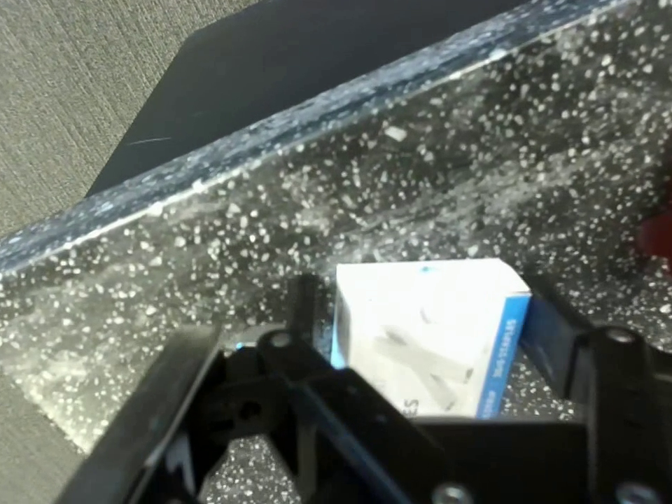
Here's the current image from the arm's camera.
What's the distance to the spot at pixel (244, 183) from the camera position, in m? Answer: Close to 0.152 m.
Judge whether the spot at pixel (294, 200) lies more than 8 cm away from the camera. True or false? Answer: true
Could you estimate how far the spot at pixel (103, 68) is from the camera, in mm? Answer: Maybe 918 mm.
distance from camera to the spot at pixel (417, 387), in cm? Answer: That's 16.2 cm.
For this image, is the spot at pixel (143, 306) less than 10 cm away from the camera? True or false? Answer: false
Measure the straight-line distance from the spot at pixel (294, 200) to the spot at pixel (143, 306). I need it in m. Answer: Approximately 0.060 m.
